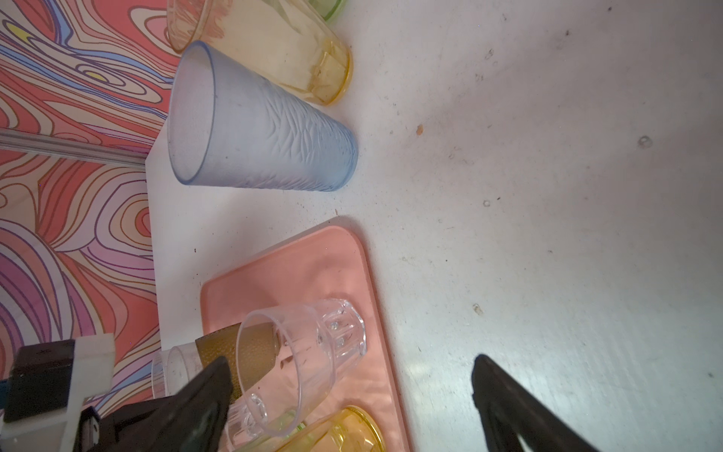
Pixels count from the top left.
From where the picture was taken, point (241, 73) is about 15.3 centimetres away.
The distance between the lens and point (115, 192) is 73.4 centimetres.
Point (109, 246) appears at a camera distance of 69.3 centimetres.
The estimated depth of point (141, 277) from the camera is 72.2 centimetres.
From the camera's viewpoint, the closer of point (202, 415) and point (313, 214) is point (202, 415).
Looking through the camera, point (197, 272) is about 50.4 centimetres away.
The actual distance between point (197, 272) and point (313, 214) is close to 35.0 centimetres.
